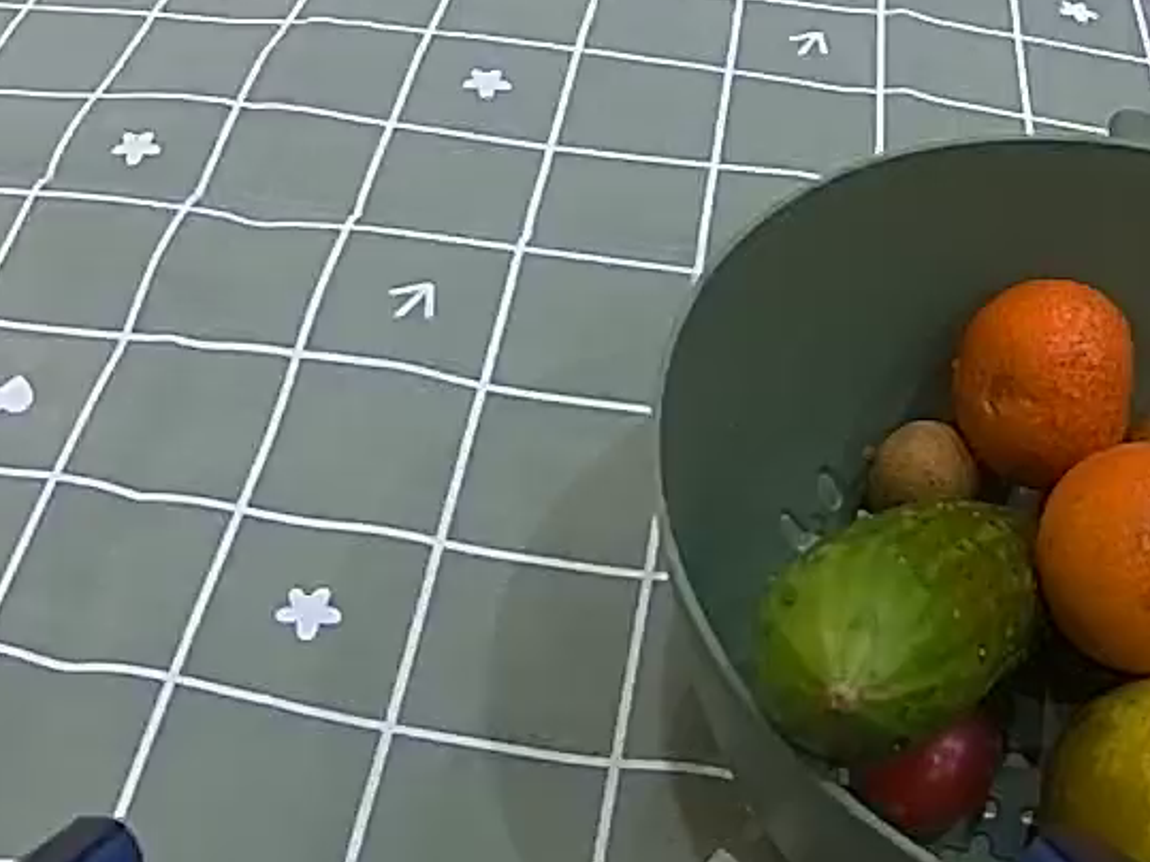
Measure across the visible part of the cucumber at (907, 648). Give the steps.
Actual size ≈ 3.4 cm
Edges: (837, 529), (954, 727)
Size in pixels = √((954 - 837)² + (727 - 529)²) = 230 px
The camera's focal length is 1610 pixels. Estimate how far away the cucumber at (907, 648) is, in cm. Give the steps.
Distance = focal length · actual size / size in pixels = 1610 · 3.4 / 230 = 23.8 cm
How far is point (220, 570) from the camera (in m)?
0.351
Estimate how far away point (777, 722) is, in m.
0.229
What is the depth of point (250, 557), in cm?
35.3
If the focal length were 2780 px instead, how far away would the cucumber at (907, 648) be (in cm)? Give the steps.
Distance = focal length · actual size / size in pixels = 2780 · 3.4 / 230 = 41.1 cm
